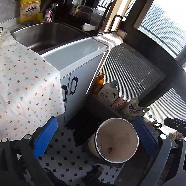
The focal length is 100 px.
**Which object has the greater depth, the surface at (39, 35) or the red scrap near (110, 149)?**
The red scrap near (110, 149)

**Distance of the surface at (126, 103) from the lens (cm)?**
~78.9 centimetres

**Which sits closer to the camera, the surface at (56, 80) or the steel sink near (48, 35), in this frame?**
The surface at (56, 80)

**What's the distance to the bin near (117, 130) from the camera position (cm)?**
~55.7 centimetres

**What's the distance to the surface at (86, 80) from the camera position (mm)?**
~544 millimetres

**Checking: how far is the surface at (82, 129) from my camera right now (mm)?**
~1063 millimetres

